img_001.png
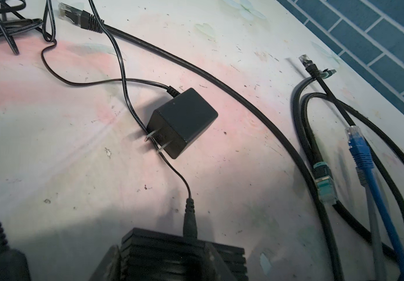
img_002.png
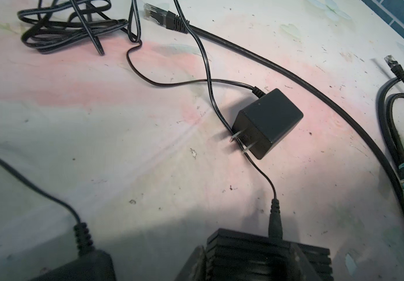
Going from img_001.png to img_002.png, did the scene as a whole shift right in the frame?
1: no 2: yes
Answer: 2
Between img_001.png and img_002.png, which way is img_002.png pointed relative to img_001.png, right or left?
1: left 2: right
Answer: 1
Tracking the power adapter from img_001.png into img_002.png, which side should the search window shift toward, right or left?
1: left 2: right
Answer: 2
